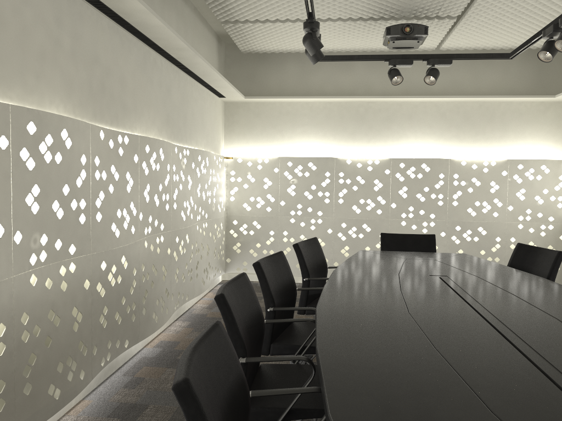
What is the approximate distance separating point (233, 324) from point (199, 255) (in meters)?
2.83

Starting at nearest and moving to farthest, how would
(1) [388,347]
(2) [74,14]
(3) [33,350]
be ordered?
(1) [388,347] < (3) [33,350] < (2) [74,14]

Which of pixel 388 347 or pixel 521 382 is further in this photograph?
pixel 388 347

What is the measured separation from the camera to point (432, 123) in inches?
206

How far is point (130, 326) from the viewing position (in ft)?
9.72

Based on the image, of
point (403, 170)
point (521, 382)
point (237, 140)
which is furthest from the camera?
point (237, 140)

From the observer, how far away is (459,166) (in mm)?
5095

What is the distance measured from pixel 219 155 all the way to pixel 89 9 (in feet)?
8.86

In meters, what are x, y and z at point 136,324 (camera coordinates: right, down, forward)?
(-0.90, 0.71, 3.04)

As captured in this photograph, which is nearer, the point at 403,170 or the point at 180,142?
the point at 180,142

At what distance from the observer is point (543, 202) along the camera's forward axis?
5.02m

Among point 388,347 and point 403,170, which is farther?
point 403,170

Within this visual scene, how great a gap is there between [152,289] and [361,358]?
2233 millimetres

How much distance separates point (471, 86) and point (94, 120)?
4.06 metres

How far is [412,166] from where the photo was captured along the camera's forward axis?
5.12 m

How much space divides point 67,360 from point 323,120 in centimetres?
377

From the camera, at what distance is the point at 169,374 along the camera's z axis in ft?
9.33

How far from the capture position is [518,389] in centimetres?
115

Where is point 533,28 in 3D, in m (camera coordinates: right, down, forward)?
(2.18, -1.57, 4.20)

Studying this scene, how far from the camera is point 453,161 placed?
201 inches

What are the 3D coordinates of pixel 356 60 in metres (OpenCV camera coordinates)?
(0.57, -1.14, 3.70)

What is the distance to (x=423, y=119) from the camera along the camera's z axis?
5.24 m

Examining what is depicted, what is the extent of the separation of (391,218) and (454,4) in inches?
88.6
